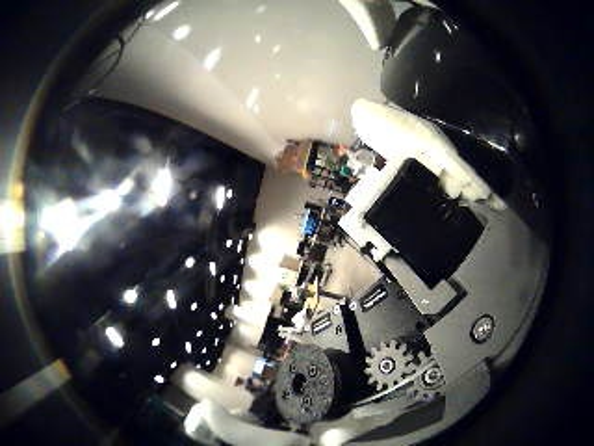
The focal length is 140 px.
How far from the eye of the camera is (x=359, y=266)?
2.456 meters

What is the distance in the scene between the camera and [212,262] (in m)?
4.037

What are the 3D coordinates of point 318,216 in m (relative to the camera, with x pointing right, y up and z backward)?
(0.819, 0.140, -4.862)

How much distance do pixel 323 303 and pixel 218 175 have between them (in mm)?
4728

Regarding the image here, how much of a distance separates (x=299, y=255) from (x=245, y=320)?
4071mm

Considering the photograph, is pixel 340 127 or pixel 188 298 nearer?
pixel 340 127

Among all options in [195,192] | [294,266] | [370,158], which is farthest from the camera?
[294,266]

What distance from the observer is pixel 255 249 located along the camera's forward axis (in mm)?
5927

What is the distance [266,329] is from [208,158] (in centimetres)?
396.4

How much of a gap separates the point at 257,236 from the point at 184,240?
10.531 ft

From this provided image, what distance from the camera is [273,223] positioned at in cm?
580.3

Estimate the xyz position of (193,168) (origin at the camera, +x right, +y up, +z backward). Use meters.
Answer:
(-2.423, 1.258, -2.792)

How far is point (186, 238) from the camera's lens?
301.5 cm

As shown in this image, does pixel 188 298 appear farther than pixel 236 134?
Yes

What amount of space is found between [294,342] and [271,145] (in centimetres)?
356.7

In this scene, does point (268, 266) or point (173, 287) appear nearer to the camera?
point (173, 287)

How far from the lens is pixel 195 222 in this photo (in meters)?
3.230

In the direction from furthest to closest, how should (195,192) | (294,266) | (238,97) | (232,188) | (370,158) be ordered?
(294,266)
(232,188)
(195,192)
(238,97)
(370,158)

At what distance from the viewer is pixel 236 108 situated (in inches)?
57.28

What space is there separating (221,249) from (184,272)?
1.564 metres

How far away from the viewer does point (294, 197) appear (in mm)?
5645

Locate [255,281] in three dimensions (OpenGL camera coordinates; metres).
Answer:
(-1.753, -2.700, -5.795)

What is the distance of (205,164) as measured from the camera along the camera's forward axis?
10.069 feet
